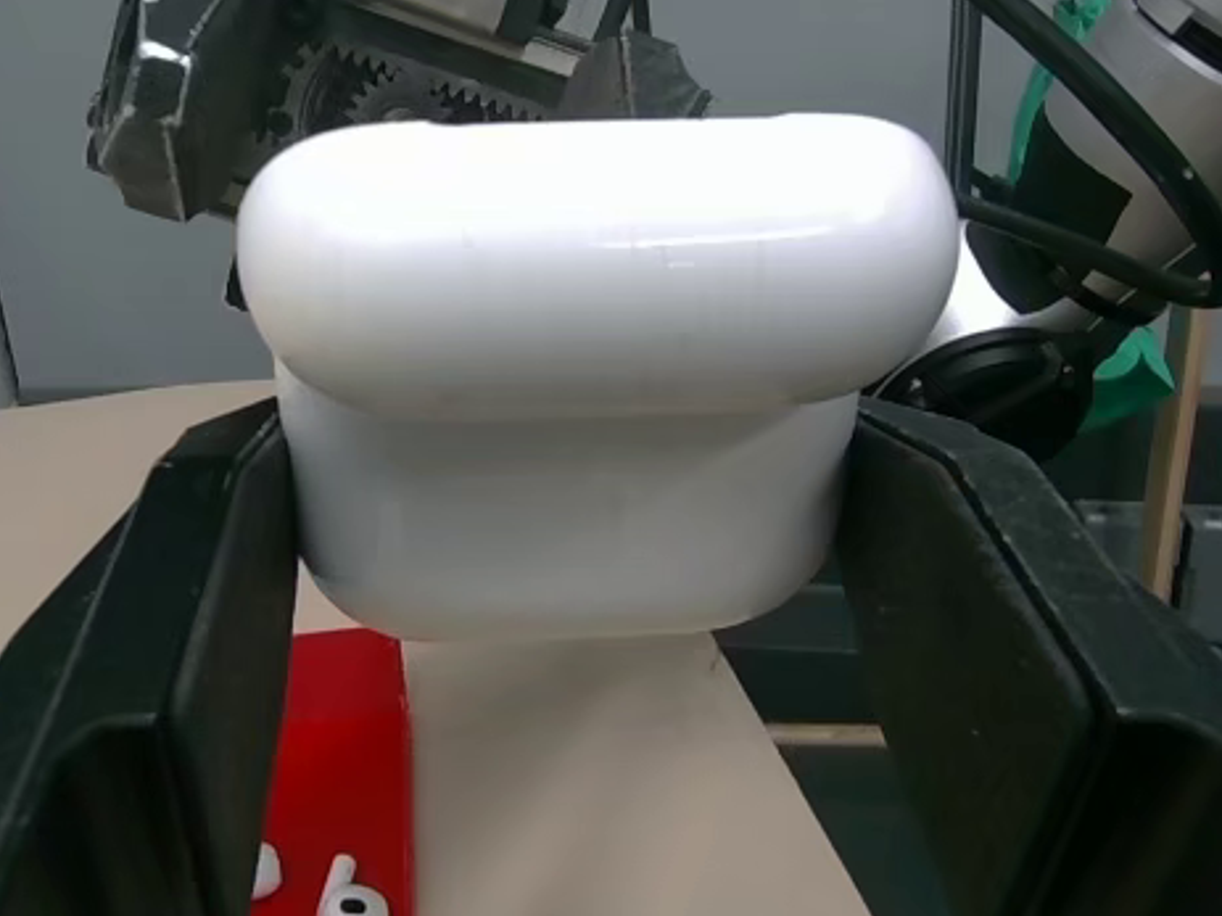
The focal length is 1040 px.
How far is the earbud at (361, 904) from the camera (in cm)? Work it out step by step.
Real size ≈ 1.6 cm
Opposite edges: (320, 904), (386, 904)
Apparent size = 386 − 320 = 66 px
Distance from the camera = focal length × real size / apparent size = 1040 × 1.6 / 66 = 25.2 cm
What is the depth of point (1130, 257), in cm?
26.6
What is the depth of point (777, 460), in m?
0.087
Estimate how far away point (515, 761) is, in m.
0.296
